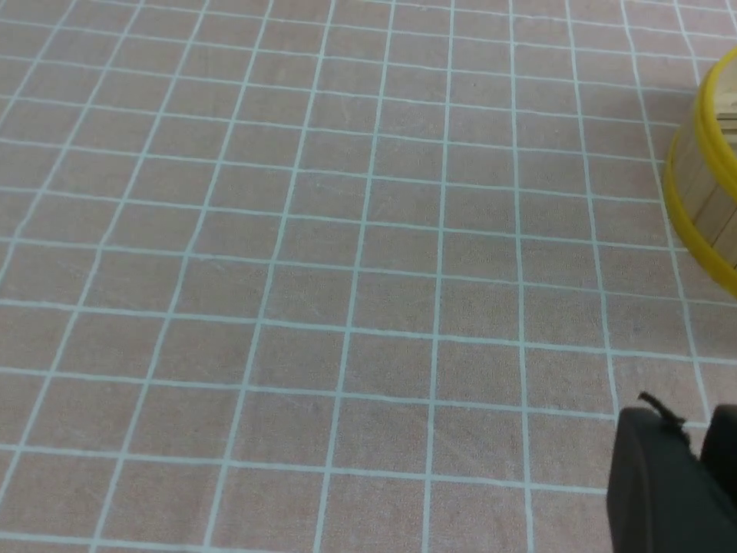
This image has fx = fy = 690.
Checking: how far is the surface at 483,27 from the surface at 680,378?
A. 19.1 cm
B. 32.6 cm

B

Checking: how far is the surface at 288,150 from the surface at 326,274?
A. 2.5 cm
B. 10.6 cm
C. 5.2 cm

B

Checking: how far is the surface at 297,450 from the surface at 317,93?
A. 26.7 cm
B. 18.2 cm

A

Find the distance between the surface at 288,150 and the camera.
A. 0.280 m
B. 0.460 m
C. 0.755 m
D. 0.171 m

B

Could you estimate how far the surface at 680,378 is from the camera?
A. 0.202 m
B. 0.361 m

B

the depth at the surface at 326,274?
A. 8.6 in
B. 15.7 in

B

